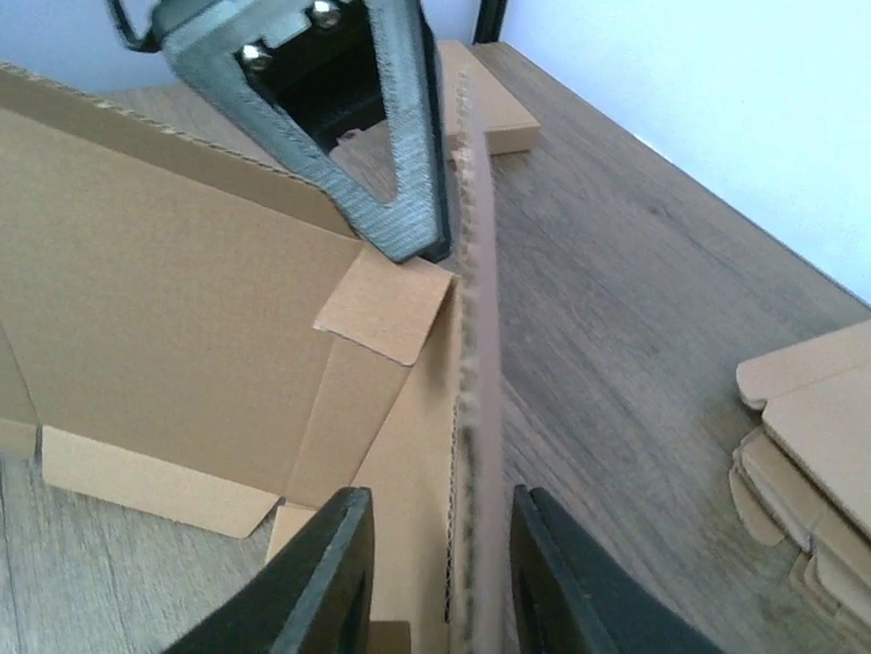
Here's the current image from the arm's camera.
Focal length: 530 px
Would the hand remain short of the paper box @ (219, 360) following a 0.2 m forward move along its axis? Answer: no
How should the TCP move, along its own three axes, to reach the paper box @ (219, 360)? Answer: Shift 0.084 m to the left, 0.025 m down and 0.103 m forward.
